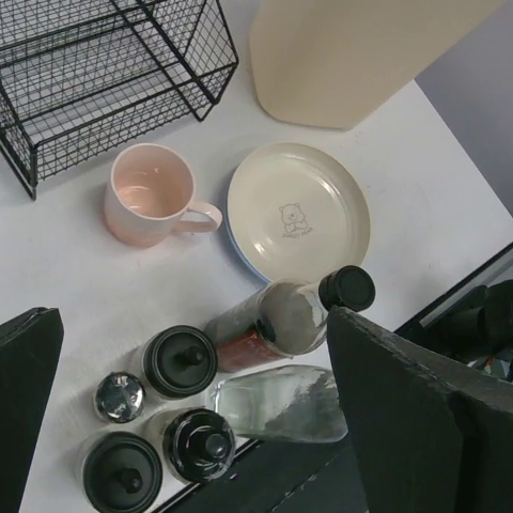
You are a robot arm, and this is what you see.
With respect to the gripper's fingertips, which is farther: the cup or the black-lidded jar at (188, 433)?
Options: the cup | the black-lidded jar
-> the cup
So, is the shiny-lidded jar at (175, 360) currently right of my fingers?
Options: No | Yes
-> No
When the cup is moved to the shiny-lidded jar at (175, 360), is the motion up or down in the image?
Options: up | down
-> down
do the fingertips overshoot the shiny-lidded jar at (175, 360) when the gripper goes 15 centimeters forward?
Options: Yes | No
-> Yes
